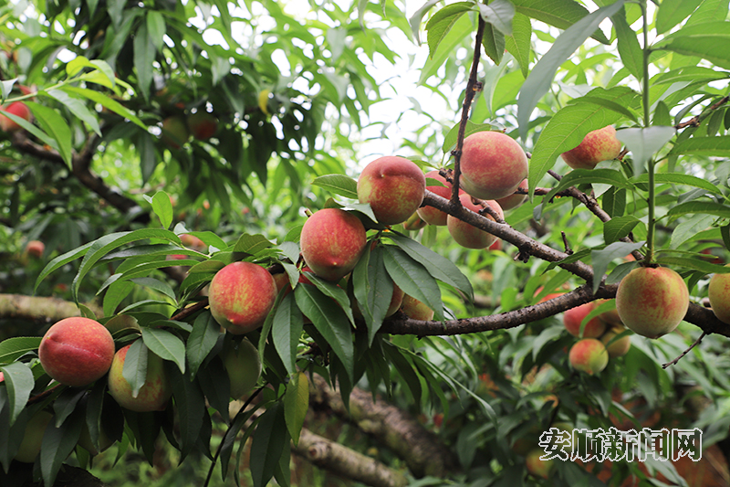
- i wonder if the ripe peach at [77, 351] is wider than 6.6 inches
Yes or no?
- no
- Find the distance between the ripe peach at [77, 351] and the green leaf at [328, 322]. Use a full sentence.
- As the crow flies, the ripe peach at [77, 351] to the green leaf at [328, 322] is 8.8 inches.
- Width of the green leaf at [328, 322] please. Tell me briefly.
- The width of the green leaf at [328, 322] is 1.1 inches.
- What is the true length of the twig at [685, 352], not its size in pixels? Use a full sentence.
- The actual length of the twig at [685, 352] is close to 2.0 inches.
